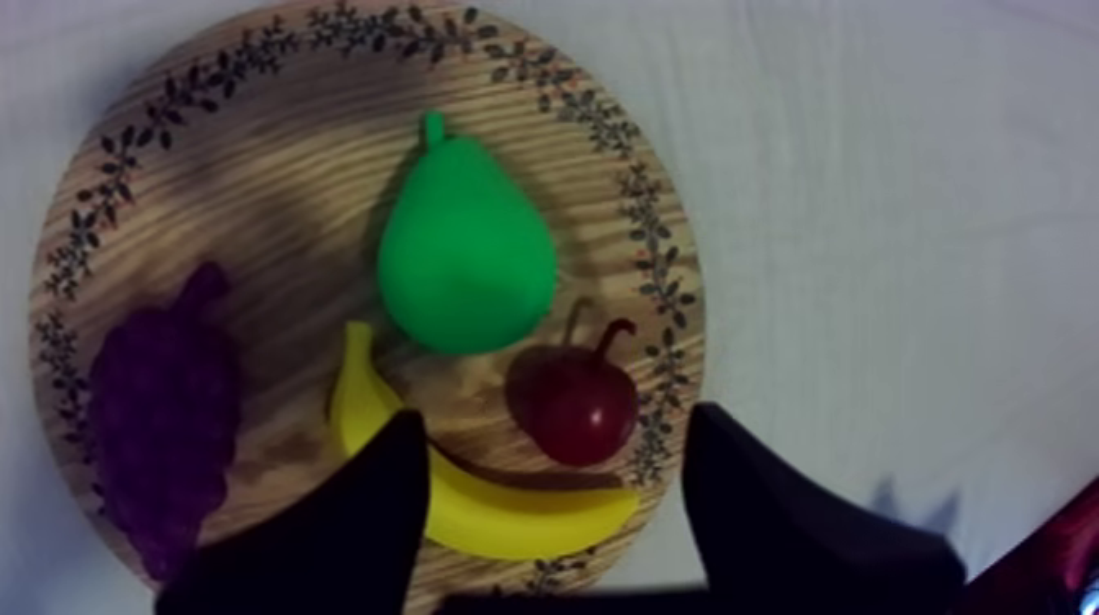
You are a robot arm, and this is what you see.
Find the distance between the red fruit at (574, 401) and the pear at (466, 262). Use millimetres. The distance of the red fruit at (574, 401) from the pear at (466, 262) is about 81 mm.
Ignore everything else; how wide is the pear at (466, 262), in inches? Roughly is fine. The width of the pear at (466, 262) is 3 in.
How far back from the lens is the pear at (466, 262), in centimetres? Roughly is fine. The distance between the lens and the pear at (466, 262) is 23 cm.
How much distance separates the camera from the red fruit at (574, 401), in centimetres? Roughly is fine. The red fruit at (574, 401) has a depth from the camera of 27 cm.
